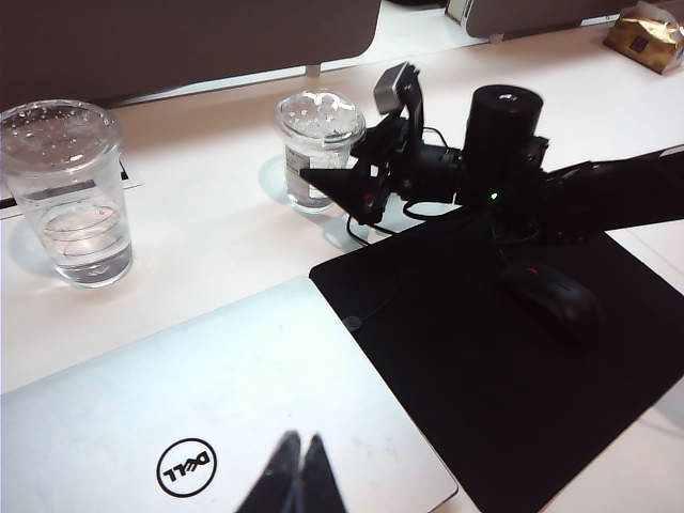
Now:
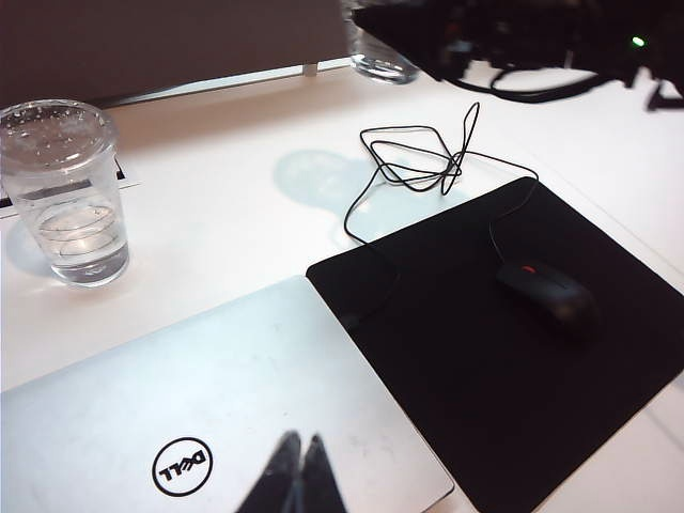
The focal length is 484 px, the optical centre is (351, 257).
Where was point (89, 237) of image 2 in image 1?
[93, 238]
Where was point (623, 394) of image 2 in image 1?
[627, 397]
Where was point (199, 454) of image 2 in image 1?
[203, 455]
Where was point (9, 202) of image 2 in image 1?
[13, 202]
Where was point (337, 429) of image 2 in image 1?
[339, 430]
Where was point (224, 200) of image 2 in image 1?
[228, 200]
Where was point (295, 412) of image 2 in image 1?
[298, 413]
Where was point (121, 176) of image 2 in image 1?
[125, 177]
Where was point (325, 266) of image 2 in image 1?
[328, 267]
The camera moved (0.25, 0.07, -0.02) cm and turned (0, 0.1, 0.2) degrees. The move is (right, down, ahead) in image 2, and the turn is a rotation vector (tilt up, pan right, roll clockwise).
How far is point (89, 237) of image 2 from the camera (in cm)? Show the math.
Match in image 1: (93, 238)
Lens distortion: small
Without the rotation = (93, 238) rotated by (0, -0.1, -0.2) degrees = (92, 239)
Shift in x = 92 - 89 = 3 px, too small to triangulate
Depth by eye ≈ 40.6 cm
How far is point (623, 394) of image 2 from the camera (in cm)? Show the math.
Match in image 1: (627, 397)
Lens distortion: small
Without the rotation = (627, 397) rotated by (0, -0.1, -0.2) degrees = (626, 396)
Shift in x = 626 - 623 = 3 px, too small to triangulate
Depth by eye ≈ 45.4 cm
